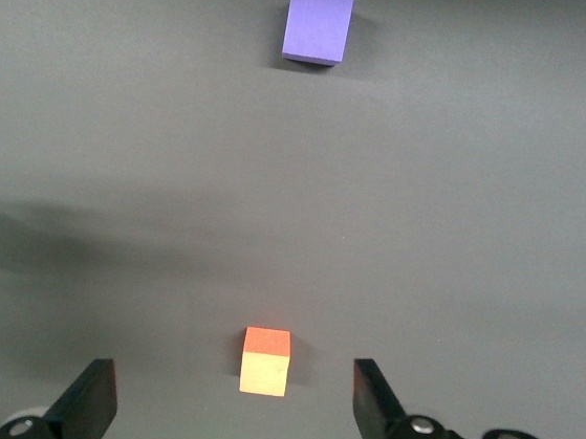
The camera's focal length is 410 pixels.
Operator: To get to the purple block at (x=319, y=16), what vertical direction in the photo does the orange block at (x=265, y=359) need to move in?
Robot: up
Operator: Would the robot find the orange block at (x=265, y=359) too wide for its fingers, which open to 4 inches?
Robot: no
